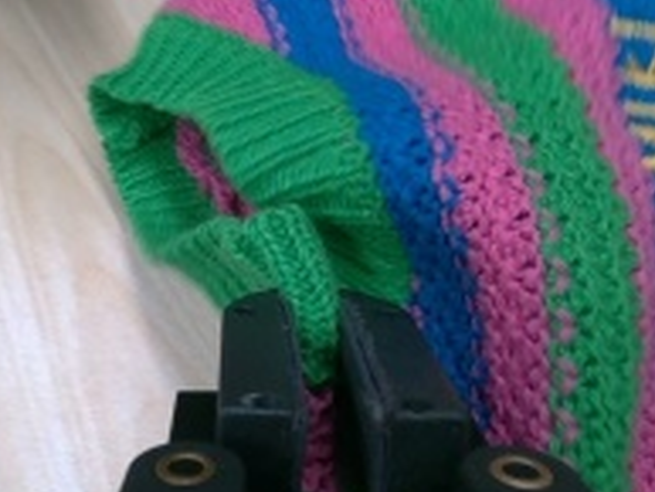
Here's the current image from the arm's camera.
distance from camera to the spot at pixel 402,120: 100 millimeters
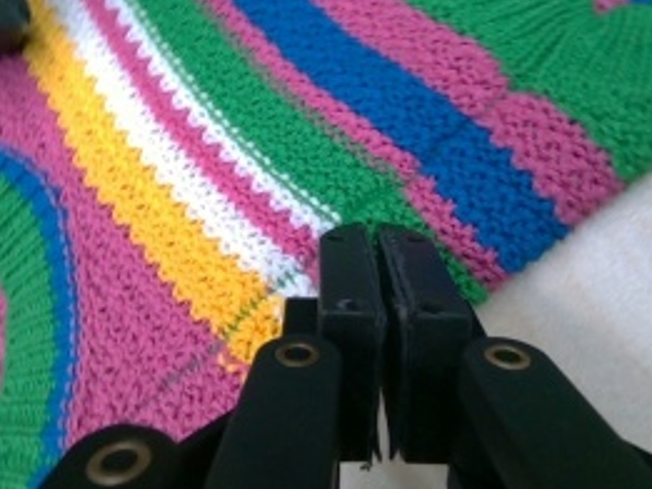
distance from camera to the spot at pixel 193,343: 97 millimeters
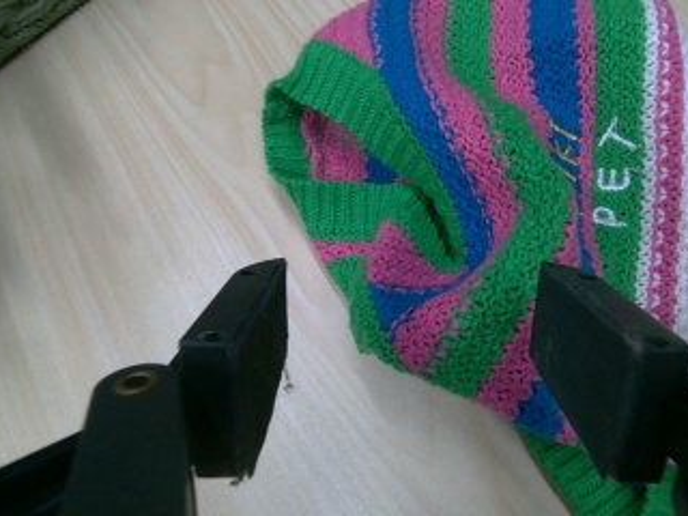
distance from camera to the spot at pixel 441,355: 123 millimeters
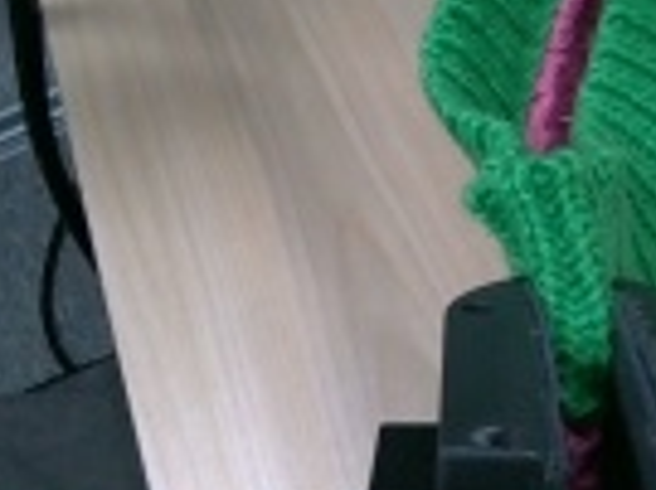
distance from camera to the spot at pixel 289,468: 257 millimeters
